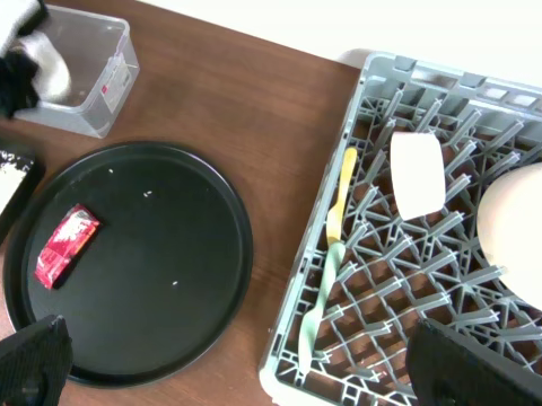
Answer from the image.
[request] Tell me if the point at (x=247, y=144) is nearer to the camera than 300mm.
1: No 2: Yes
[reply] 1: No
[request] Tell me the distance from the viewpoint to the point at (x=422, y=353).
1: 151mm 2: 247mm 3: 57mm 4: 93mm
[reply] 4: 93mm
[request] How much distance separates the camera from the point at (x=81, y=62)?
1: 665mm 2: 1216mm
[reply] 1: 665mm
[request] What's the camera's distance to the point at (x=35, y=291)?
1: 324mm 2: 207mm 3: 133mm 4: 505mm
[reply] 4: 505mm
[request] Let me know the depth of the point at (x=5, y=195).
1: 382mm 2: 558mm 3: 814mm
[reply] 2: 558mm
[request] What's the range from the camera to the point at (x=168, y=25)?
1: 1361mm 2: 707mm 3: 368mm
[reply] 2: 707mm
